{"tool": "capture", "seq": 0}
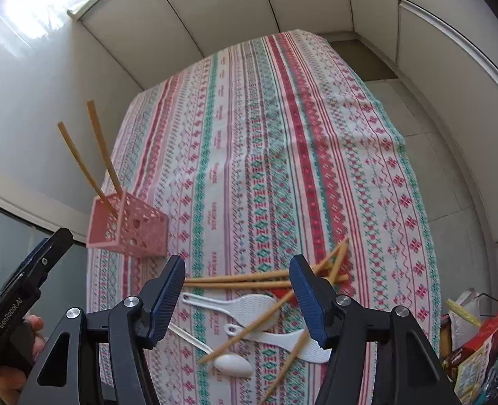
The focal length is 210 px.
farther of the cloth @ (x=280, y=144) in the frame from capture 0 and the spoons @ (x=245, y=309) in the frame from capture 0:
the cloth
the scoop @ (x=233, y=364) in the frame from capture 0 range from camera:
7.8 in
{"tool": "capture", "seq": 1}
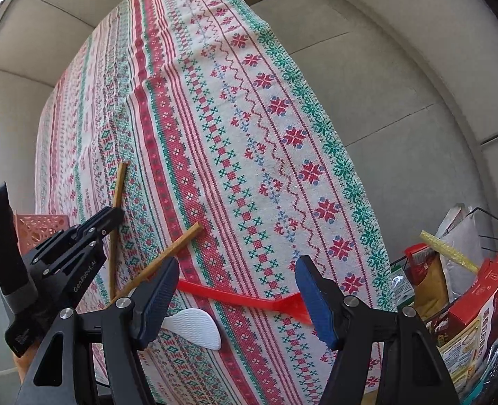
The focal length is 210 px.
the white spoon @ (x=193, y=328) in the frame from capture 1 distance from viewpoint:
6.8 in
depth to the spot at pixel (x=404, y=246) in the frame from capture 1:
15.1 in
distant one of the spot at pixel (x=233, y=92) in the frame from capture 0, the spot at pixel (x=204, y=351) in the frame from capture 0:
the spot at pixel (x=233, y=92) in the frame from capture 0
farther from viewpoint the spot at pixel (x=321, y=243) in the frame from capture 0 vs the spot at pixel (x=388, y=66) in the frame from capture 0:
the spot at pixel (x=388, y=66) in the frame from capture 0
